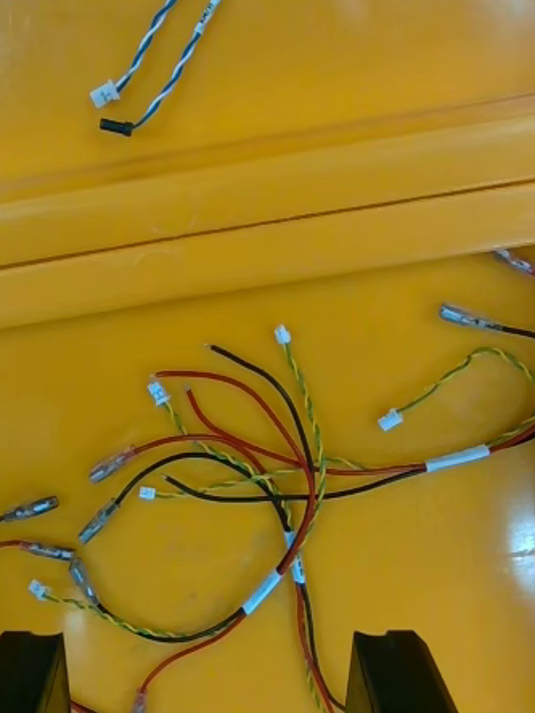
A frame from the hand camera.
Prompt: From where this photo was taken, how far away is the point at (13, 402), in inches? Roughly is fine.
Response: 9

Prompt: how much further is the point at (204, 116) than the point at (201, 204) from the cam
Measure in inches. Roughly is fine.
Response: 2

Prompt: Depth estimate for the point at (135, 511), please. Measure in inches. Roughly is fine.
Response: 10

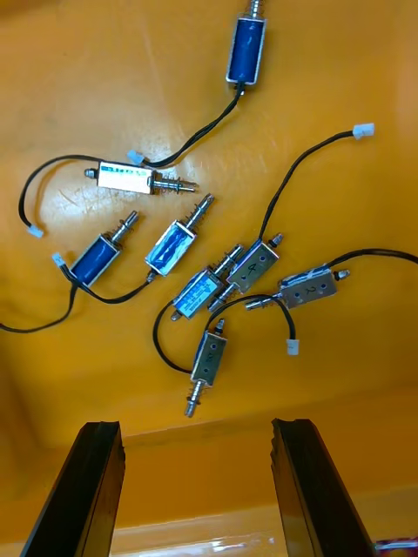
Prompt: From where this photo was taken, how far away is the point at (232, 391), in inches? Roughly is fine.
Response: 9

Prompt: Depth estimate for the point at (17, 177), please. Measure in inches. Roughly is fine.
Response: 8

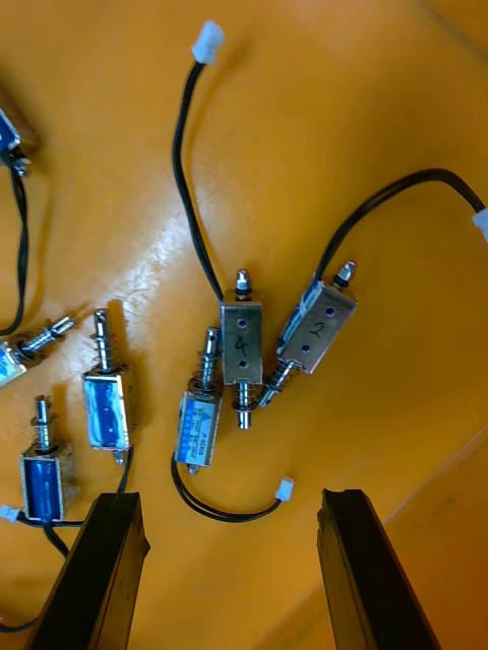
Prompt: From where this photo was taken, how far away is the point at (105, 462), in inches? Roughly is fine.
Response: 7

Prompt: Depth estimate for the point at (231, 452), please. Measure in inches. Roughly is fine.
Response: 6

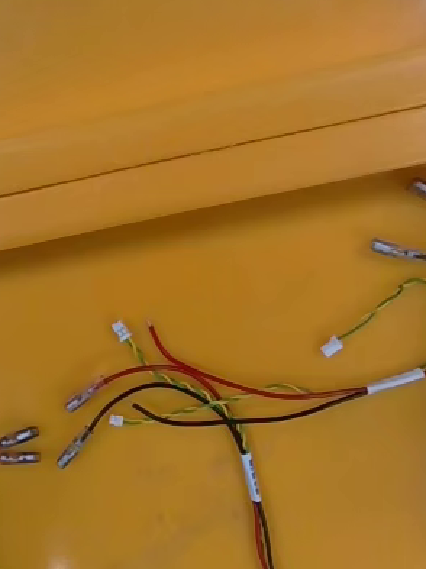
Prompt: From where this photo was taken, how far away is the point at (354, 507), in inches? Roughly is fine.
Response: 10

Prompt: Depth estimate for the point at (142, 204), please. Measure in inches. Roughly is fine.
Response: 7

